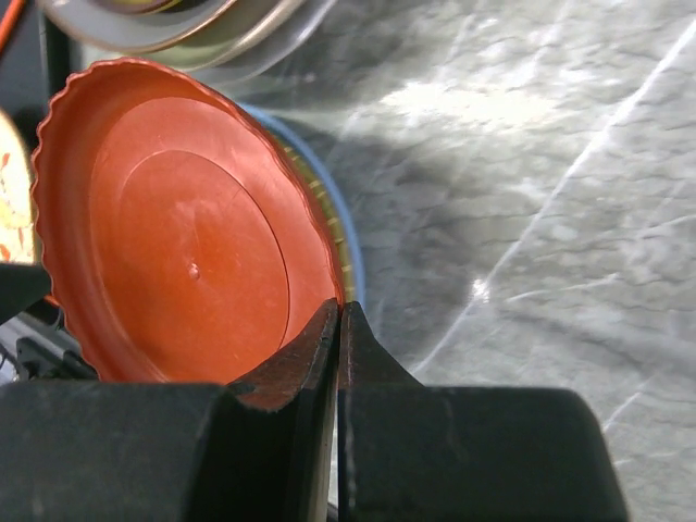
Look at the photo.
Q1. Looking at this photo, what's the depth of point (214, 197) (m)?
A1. 0.171 metres.

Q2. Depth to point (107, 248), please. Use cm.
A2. 21.3 centimetres.

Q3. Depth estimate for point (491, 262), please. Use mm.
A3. 197 millimetres.

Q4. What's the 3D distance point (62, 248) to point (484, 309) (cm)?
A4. 21.1 centimetres.

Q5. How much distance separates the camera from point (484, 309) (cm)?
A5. 20.2 centimetres.

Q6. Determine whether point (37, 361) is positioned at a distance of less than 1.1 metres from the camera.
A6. Yes.

